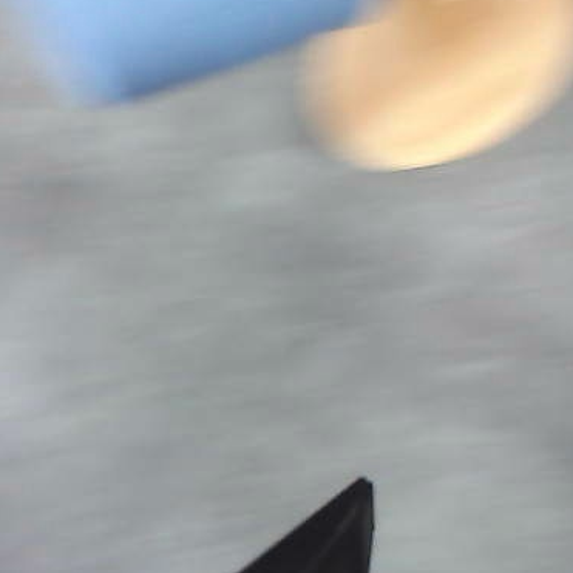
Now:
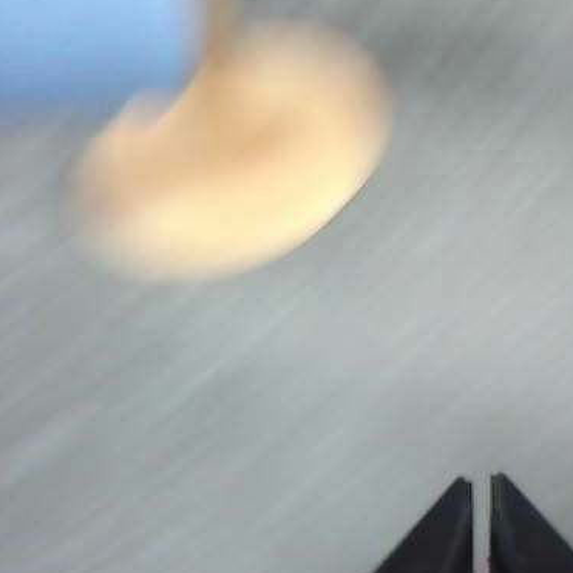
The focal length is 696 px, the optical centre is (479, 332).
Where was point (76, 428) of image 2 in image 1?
[358, 337]
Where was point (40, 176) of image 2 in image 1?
[281, 103]
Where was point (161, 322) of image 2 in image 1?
[410, 226]
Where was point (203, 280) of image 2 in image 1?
[439, 177]
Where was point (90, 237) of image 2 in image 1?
[334, 153]
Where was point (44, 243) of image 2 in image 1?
[297, 167]
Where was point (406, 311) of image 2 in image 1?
out of view
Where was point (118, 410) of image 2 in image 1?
[389, 316]
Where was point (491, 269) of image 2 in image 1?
out of view
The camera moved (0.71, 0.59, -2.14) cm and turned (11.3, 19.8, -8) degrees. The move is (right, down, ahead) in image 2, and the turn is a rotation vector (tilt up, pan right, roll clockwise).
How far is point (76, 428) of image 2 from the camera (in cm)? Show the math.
In image 1: (358, 337)
Lens distortion: small
Without the rotation = (358, 337) rotated by (-11.3, -19.8, 8) degrees = (67, 449)
Parallax in y = 449 - 428 = 21 px
Pixels from centre = 449 - 332 = 117 px
Depth = (focal length × move down - pixels from centre × move ahead) / parallax = (696 × 0.59 - 117 × (-2.14)) / 21 = (410.64 - (-250.38)) / 21 = 661.02 / 21 = 31.5 cm
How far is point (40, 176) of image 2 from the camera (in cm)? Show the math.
In image 1: (281, 103)
Lens distortion: small
Without the rotation = (281, 103) rotated by (-11.3, -19.8, 8) degrees = (31, 178)
Parallax in x = 31 - 40 = -9 px, too small to triangulate
Estimated depth ≈ 39.0 cm
